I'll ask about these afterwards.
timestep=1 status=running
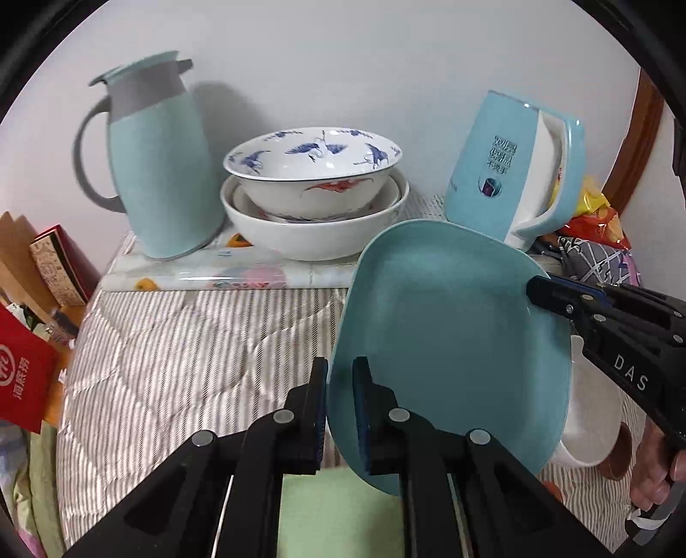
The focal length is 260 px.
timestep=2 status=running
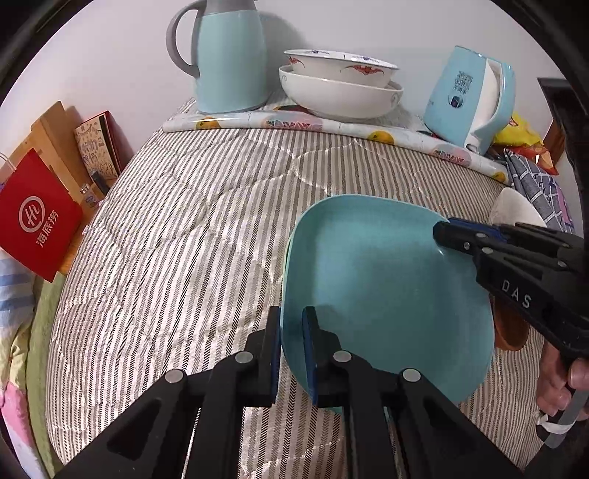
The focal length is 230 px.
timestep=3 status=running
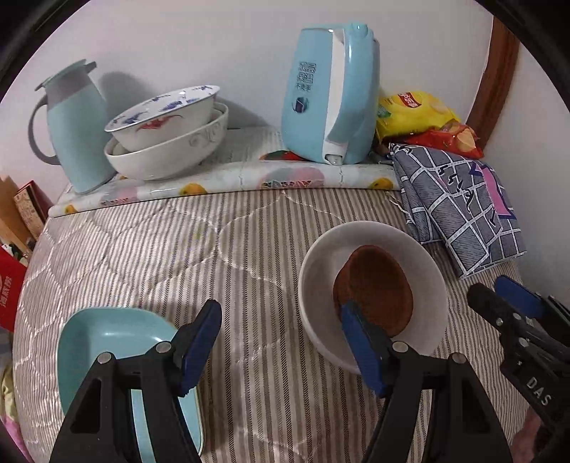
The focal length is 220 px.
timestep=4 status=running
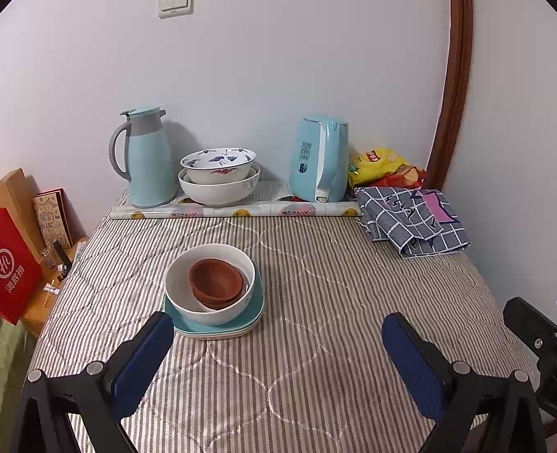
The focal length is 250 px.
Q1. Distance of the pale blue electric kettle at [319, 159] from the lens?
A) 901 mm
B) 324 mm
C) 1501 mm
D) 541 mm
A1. D

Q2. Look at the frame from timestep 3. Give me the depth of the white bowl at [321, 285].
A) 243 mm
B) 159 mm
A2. B

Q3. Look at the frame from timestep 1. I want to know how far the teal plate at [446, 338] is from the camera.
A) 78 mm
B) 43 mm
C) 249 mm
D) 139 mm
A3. D

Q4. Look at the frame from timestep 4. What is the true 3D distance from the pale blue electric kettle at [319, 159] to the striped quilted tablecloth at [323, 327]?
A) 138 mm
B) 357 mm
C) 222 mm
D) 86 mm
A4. B

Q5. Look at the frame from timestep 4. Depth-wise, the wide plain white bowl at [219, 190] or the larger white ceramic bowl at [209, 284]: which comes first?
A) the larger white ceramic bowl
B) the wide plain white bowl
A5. A

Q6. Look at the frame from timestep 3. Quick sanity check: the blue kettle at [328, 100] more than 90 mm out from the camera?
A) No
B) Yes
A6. B

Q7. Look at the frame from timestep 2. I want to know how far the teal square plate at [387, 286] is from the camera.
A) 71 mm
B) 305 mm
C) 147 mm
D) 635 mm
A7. C

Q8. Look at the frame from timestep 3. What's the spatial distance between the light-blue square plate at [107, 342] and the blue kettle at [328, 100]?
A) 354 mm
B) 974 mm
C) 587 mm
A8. A

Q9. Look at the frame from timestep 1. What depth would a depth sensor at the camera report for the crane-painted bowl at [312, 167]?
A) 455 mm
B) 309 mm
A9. B

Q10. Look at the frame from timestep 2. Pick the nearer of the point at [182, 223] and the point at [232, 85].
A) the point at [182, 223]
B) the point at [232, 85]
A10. A

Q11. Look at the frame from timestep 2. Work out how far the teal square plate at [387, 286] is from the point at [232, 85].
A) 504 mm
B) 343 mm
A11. B

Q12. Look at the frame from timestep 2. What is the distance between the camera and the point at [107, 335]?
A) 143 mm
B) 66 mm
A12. A

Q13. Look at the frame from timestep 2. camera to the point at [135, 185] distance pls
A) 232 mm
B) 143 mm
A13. A

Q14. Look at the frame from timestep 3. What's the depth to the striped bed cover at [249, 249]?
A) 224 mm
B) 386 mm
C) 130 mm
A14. A

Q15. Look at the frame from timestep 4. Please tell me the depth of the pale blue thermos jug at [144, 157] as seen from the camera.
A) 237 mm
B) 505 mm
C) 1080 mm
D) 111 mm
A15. B

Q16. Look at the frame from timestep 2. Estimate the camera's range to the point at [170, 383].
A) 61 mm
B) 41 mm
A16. A

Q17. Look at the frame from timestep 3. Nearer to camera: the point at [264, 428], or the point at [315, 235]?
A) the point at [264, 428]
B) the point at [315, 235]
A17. A

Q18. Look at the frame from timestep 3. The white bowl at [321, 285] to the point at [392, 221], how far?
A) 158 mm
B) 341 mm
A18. A

